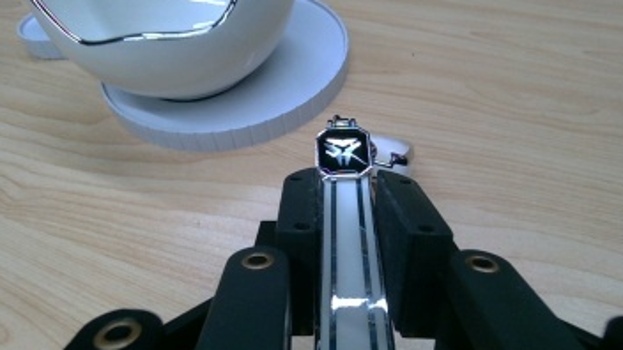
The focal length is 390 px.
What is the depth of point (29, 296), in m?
0.176
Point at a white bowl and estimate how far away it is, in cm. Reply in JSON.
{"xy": [169, 36], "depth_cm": 16.9}
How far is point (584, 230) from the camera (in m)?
0.181
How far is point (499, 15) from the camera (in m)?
0.293
